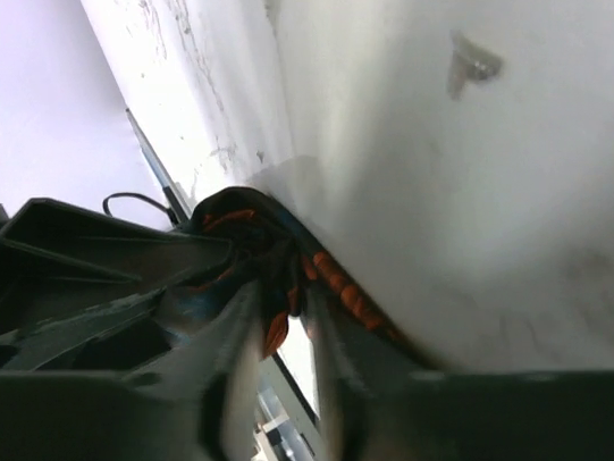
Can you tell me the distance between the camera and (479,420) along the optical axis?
0.033m

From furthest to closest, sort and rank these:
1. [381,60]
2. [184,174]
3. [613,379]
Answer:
[184,174], [381,60], [613,379]

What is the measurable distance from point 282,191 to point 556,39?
0.109 m

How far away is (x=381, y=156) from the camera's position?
0.082 m

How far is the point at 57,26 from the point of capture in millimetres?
607

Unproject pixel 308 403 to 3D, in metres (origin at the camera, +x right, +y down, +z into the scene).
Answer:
(0.001, 0.133, 0.341)

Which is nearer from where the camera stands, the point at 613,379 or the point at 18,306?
the point at 613,379

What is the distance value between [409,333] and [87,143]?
75.8 centimetres

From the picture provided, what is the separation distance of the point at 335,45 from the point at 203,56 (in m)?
0.095

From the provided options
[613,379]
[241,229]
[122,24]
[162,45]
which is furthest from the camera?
[122,24]

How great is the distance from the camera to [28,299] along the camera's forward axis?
0.484 ft

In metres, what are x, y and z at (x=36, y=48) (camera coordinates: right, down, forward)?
(-0.383, -0.258, 0.610)

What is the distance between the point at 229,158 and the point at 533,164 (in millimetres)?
158

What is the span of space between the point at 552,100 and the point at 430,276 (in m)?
0.045

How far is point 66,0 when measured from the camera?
1.951 feet

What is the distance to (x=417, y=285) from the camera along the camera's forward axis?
0.302 ft

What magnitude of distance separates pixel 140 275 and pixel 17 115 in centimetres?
64.8

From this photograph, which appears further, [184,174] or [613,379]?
[184,174]

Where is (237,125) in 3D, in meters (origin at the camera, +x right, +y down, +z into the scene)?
(-0.025, -0.038, 0.160)

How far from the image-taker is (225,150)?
0.196m

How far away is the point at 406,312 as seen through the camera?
0.103m

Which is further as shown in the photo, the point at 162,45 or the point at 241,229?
the point at 162,45

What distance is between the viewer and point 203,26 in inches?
5.59
